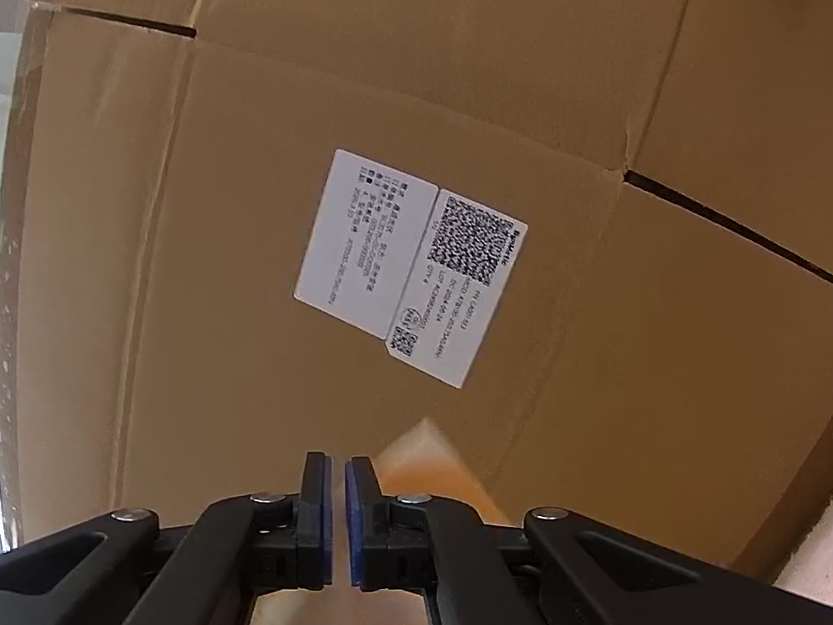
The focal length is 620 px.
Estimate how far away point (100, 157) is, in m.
0.340
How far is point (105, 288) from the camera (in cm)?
36.4
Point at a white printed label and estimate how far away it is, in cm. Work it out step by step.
Location: (470, 245)
Opposite edges: (411, 272), (495, 306)
Apparent span = sqrt((495 - 411)^2 + (306 - 272)^2) = 91 px
Actual span: about 4.1 cm
Distance from the camera = focal length * actual span / apparent span = 620 * 4.1 / 91 = 27.9 cm
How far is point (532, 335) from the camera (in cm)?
26.5
